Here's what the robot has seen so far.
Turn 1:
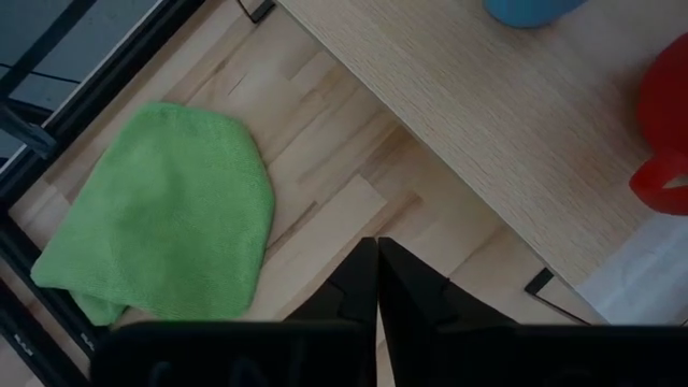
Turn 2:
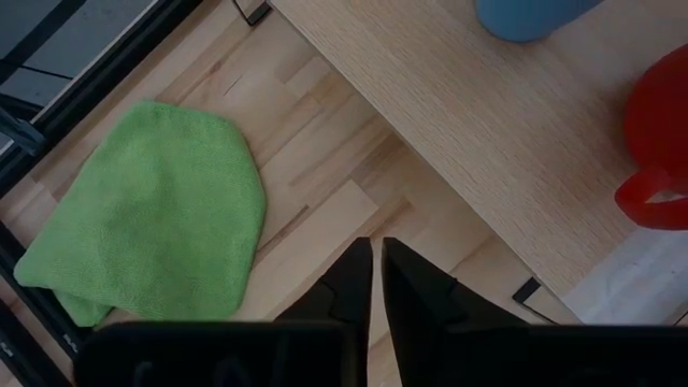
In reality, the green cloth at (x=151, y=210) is 20.8 centimeters wide.
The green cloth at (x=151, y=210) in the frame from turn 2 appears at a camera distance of 34.2 centimeters.
